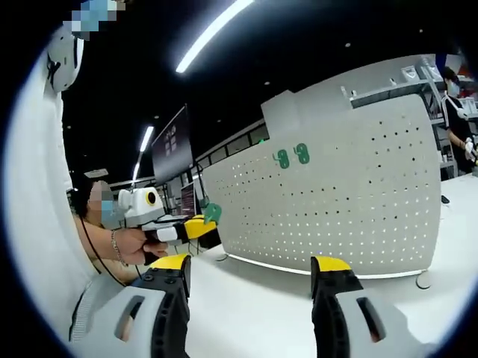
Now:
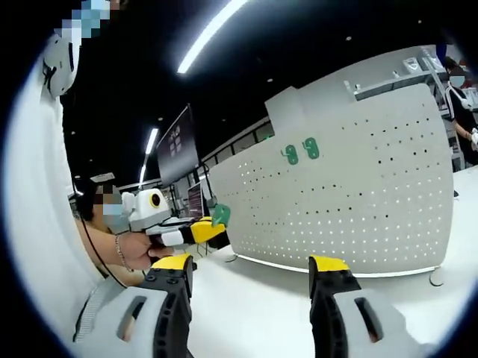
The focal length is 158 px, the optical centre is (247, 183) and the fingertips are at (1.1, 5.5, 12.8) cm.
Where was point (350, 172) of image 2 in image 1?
[339, 177]
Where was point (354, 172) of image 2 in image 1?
[342, 177]
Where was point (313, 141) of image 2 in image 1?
[304, 147]
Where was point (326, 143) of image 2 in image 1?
[316, 149]
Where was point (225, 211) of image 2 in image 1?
[217, 210]
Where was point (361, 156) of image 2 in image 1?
[350, 162]
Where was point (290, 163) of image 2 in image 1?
[282, 167]
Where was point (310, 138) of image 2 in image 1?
[301, 144]
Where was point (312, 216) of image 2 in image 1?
[301, 218]
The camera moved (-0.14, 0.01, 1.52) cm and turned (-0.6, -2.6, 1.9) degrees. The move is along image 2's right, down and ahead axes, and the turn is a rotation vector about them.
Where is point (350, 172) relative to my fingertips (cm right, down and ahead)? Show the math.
Match in image 1: (339, 177)
Lens distortion: too large to triangulate
Estimated depth: about 25.4 cm
Right of the camera: about 19.4 cm
Down from the camera: about -2.0 cm
Offset = (right, down, depth) - fingertips = (19.4, -2.0, 25.4) - (1.1, 5.5, 12.8) = (18.3, -7.5, 12.6) cm
Between the fingers? no
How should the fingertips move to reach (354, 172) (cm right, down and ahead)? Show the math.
Match in image 1: (342, 177)
Lens distortion: too large to triangulate
Estimated depth: about 24.8 cm
Right of the camera: about 20.0 cm
Down from the camera: about -2.0 cm
Offset = (right, down, depth) - fingertips = (20.0, -2.0, 24.8) - (1.1, 5.5, 12.8) = (18.9, -7.5, 12.0) cm
Between the fingers? no
